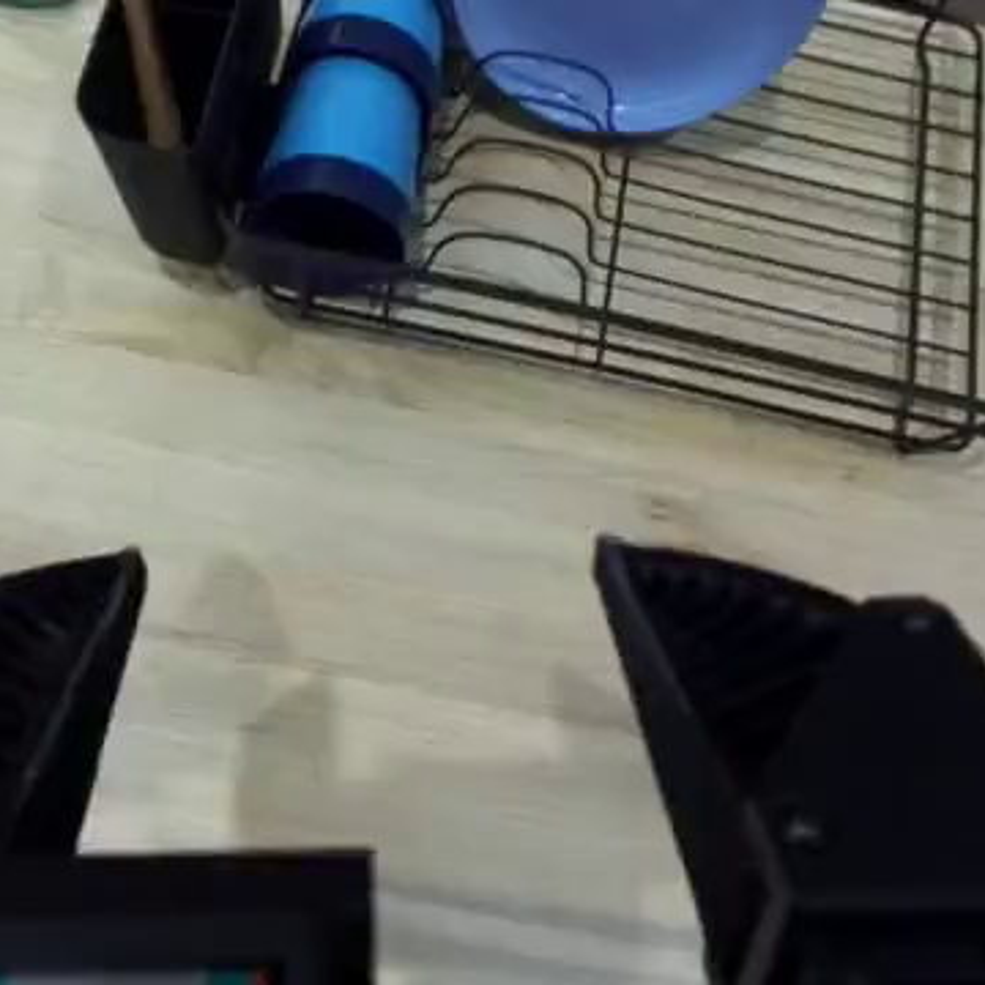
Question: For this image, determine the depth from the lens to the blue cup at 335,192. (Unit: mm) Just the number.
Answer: 427

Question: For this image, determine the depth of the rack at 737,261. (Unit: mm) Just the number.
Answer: 537

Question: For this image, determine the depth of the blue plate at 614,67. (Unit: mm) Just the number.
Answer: 519

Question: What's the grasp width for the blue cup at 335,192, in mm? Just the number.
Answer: 64

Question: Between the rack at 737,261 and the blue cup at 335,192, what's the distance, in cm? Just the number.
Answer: 24

